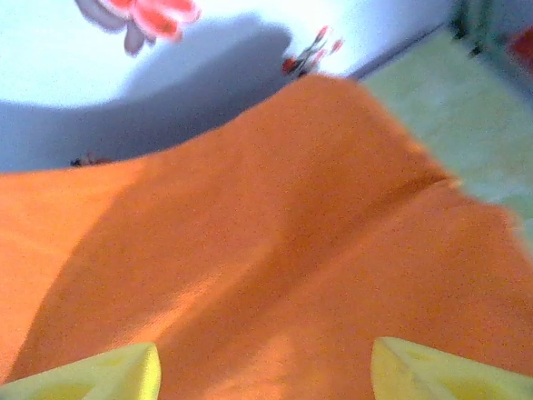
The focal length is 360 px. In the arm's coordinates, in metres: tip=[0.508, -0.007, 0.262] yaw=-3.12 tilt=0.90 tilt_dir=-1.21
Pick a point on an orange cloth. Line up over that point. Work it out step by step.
Orange cloth: at (266, 274)
Going straight down, the gripper lands at: (343, 360)
Error right in the picture ≈ -0.041 m
Error up in the picture ≈ 0.049 m
Picture right, in the arm's axes = (cos(yaw), sin(yaw)) = (cos(-3.12), sin(-3.12)) = (-1.000, -0.022)
Picture up, in the arm's axes = (-sin(yaw), cos(yaw)) = (0.022, -1.000)
Move = error right × picture right + error up × picture up = -0.041 × (-1.000, -0.022) + 0.049 × (0.022, -1.000) = (0.042, -0.048) m
Target = tip + move = (0.508, -0.007) + (0.042, -0.048) = (0.550, -0.055) m
Distance to move = √(0.042² + (-0.048)²) = 0.064 m
Already lined up (within 0.02 m)? 0.064 ≥ 0.02, so no
